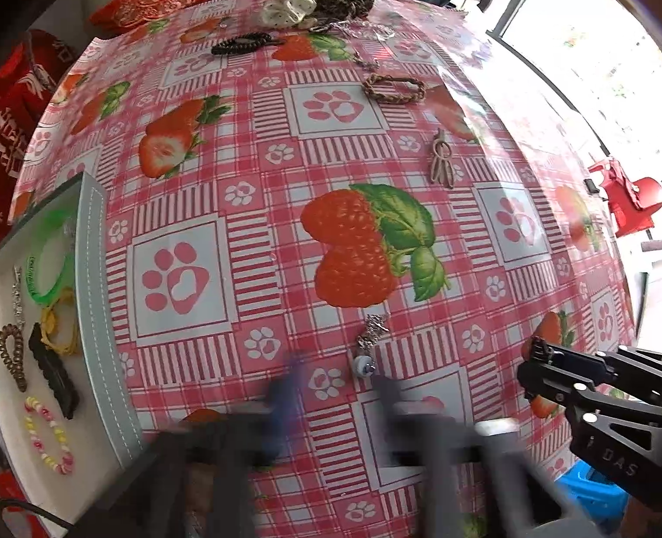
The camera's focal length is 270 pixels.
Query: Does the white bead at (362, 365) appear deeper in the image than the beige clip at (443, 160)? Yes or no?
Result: No
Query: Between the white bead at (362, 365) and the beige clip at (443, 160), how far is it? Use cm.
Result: 15.9 cm
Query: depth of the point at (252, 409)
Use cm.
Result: 8.6 cm
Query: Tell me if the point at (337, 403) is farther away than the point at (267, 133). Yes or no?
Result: No
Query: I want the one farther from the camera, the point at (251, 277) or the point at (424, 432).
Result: The point at (251, 277)
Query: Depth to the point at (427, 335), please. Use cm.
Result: 14.9 cm
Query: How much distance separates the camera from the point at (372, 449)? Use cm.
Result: 12.9 cm
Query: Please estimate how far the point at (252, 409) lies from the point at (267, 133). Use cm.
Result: 17.8 cm
